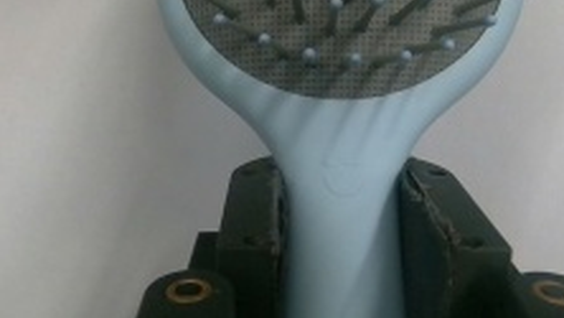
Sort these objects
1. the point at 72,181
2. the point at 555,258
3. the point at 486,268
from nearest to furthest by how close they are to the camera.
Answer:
the point at 486,268
the point at 555,258
the point at 72,181

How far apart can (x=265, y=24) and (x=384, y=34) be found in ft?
0.057

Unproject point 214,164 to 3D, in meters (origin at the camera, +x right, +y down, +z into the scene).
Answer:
(-0.021, 0.002, 0.173)

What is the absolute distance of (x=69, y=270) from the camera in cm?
16.7

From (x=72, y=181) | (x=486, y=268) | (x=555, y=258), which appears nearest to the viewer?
(x=486, y=268)

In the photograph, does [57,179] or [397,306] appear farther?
[57,179]

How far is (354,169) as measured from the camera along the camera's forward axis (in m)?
0.081

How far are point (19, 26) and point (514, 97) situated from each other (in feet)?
0.554

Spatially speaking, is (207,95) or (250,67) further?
(207,95)

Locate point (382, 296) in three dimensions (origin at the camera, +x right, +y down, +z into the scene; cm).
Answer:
(1.5, 2.0, 8.0)

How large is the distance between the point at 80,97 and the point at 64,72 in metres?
0.012

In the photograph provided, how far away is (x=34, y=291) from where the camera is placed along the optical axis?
166 millimetres

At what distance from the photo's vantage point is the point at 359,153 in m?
0.081

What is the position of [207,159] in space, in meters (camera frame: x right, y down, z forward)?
(-0.023, 0.000, 0.173)

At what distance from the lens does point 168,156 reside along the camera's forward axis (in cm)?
17.5

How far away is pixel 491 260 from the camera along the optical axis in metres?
0.065

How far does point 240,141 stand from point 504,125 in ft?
0.266

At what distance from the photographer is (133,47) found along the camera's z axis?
188 mm

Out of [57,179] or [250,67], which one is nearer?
[250,67]

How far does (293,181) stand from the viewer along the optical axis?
8.3cm

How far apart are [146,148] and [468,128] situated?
0.101 metres

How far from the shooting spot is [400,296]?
8.1cm
